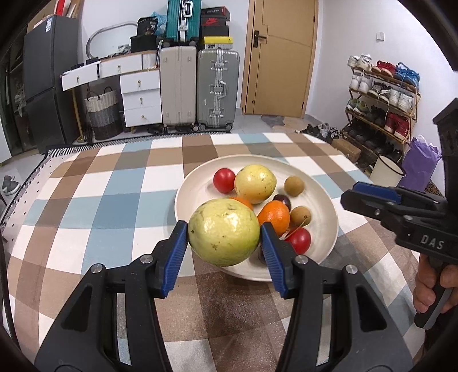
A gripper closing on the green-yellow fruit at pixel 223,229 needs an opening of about 4.7 cm.
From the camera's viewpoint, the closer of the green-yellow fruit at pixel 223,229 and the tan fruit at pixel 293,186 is the green-yellow fruit.
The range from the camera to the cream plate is 26.4 cm.
